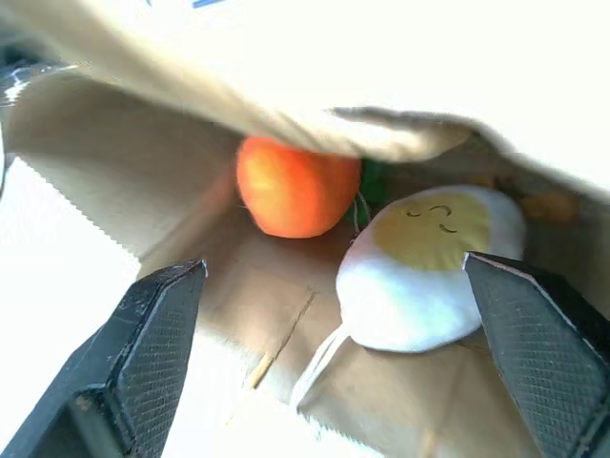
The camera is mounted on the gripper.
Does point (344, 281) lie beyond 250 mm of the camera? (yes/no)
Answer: no
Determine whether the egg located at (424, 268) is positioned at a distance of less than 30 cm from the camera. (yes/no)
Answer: yes
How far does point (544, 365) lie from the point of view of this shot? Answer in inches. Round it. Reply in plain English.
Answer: Point (544, 365) appears at a camera distance of 3 in.
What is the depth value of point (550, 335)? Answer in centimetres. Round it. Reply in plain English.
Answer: The range from the camera to point (550, 335) is 7 cm.
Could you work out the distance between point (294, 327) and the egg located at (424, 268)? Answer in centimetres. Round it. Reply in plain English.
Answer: Between point (294, 327) and the egg located at (424, 268), the distance is 6 cm.
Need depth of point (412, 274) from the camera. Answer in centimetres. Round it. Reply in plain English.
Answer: Relative to the camera, point (412, 274) sits at a depth of 14 cm.
